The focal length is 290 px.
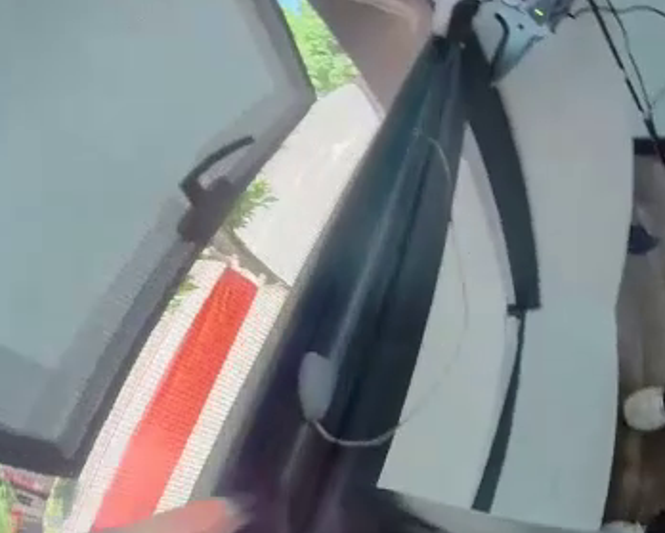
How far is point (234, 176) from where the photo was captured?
45.7 centimetres

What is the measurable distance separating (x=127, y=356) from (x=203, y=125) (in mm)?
353

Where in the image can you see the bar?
(375, 235)

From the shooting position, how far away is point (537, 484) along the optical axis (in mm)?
537

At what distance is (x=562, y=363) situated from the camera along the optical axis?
2.389 feet

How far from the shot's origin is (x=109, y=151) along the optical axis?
0.982ft

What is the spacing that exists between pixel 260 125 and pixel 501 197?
1.960ft

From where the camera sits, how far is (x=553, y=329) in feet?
2.676

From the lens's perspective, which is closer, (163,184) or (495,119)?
(163,184)

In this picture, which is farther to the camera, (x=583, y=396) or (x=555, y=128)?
(x=583, y=396)

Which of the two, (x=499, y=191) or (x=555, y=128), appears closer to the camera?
(x=555, y=128)

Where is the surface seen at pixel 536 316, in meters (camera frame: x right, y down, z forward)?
(0.699, 0.138, 0.876)

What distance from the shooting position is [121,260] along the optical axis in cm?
31.7

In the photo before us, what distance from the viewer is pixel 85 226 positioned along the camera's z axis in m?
0.277

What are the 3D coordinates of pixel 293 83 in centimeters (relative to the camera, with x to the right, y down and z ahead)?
(-7.8, -39.6, 59.7)

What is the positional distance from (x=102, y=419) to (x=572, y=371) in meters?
1.112

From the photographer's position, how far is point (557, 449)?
0.574 m

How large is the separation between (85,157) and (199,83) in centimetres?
21.6
